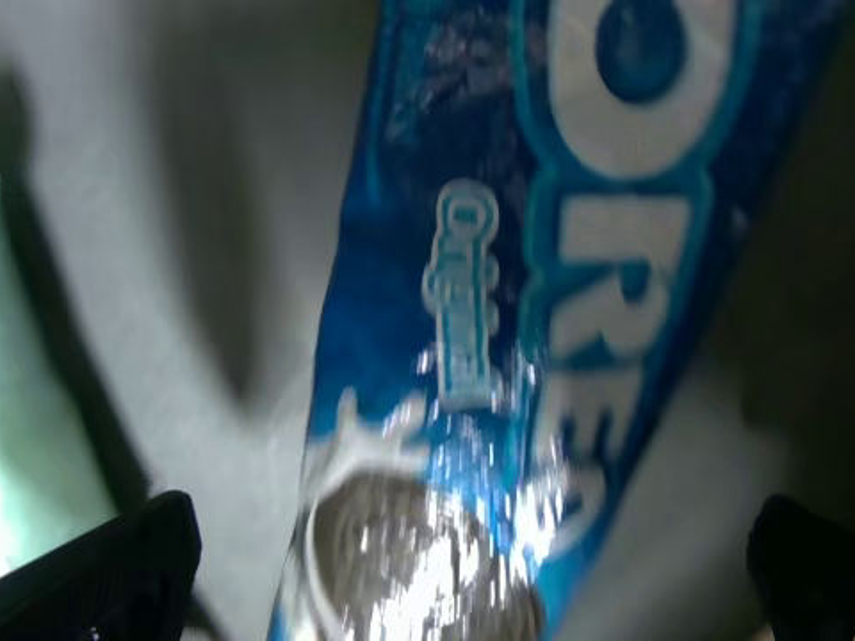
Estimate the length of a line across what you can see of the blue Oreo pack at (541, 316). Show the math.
Actual span ≈ 5.2 cm
Edge pixels: (333, 275), (691, 346)
Span in pixels = √((691 − 333)² + (346 − 275)²) = 365 px
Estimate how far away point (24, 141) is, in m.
0.088
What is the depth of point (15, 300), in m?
0.092
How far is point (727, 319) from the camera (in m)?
0.103
